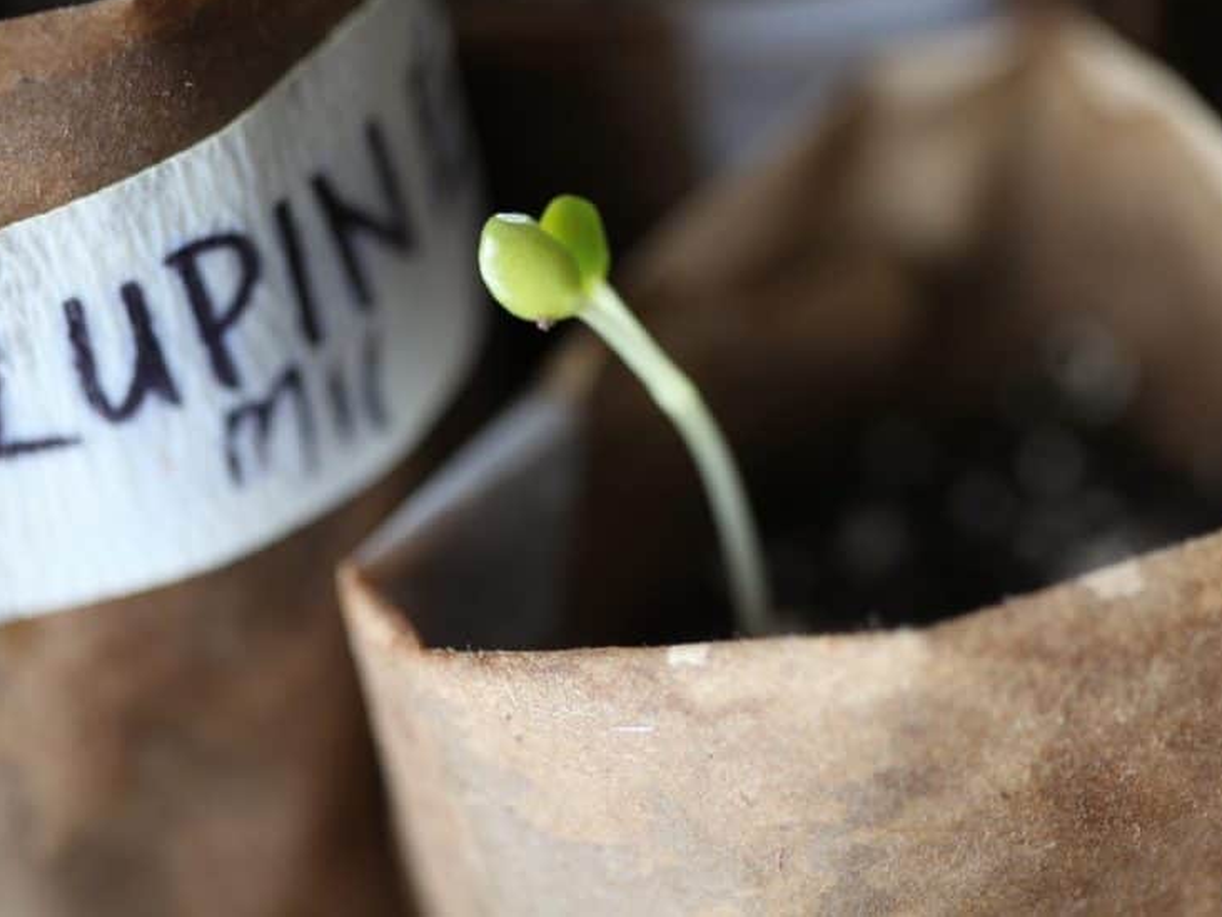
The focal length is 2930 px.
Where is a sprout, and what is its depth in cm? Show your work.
Position in the image: (585, 291)
Opposite edges: (513, 212), (768, 627)
Size in the image = √((768 − 513)² + (627 − 212)²) = 487 px
Physical size ≈ 2.6 cm
Depth = focal length × physical size ÷ size in the image = 2930 × 2.6 ÷ 487 = 15.6 cm
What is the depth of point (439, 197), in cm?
17.6
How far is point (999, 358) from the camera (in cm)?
20.6
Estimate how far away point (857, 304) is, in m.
0.20
